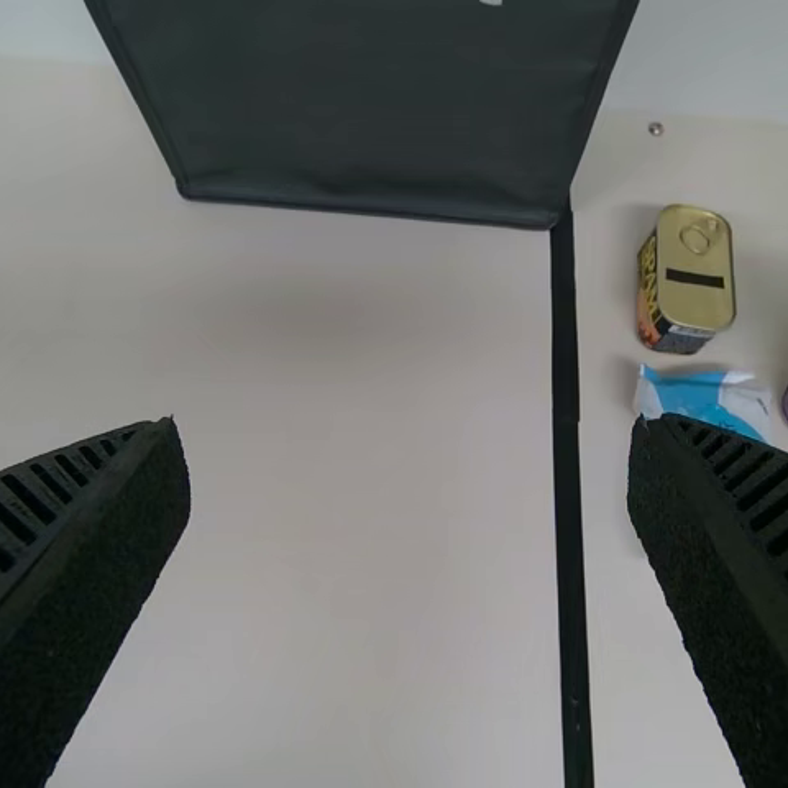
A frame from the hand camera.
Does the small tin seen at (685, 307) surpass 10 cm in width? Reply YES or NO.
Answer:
NO
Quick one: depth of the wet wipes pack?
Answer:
47.0 cm
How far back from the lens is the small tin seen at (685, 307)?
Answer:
44.3 cm
